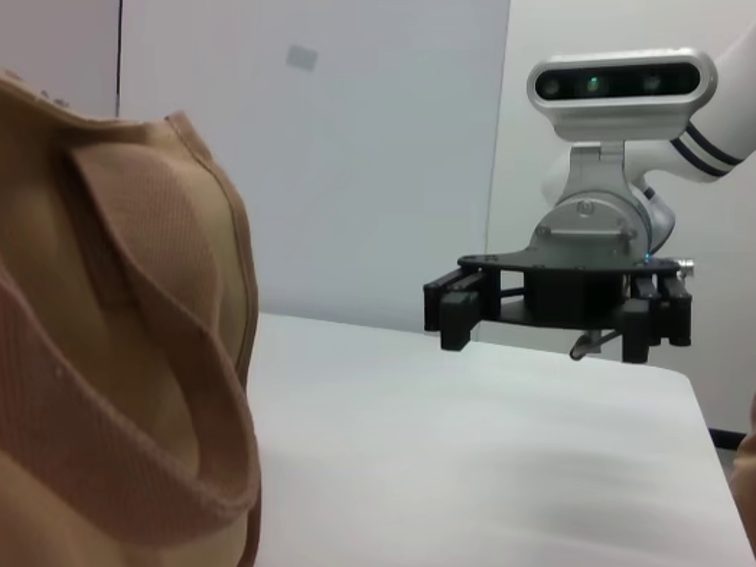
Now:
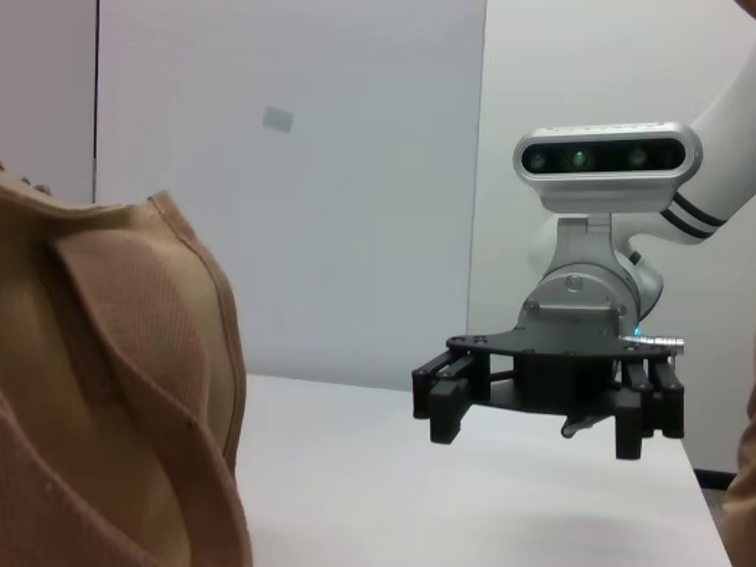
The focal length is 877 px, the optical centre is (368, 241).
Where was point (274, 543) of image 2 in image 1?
[285, 466]
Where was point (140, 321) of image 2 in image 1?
[154, 232]
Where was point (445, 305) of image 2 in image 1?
[462, 249]
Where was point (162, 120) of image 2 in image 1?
[184, 57]
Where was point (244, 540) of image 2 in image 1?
[251, 446]
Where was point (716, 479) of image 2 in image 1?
[728, 438]
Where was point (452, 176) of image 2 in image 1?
[473, 120]
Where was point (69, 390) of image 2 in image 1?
[84, 295]
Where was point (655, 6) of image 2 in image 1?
out of view
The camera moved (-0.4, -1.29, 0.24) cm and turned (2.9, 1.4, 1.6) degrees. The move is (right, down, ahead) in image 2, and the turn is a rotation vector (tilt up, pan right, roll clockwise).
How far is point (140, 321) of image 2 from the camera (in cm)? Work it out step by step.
Match in image 1: (154, 232)
Lens distortion: small
With the camera's turn undone = (154, 232) rotated by (-2.9, -1.4, -1.6) degrees = (131, 283)
Shift in y = 283 - 321 = -38 px
Pixels from centre = 283 - 241 = 42 px
Depth = (focal length * move down - pixels from centre * move ahead) / shift = (877 * (-1.29) - 42 * 0.24) / (-38) = (-1131.33 - 10.08) / (-38) = -1141.41 / (-38) = 30.0 cm
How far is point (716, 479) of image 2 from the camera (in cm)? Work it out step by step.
Match in image 1: (728, 438)
Lens distortion: small
With the camera's turn undone = (728, 438) rotated by (-2.9, -1.4, -1.6) degrees = (713, 473)
Shift in y = 473 - 479 = -6 px, too small to triangulate
Estimated depth ~ 263.9 cm
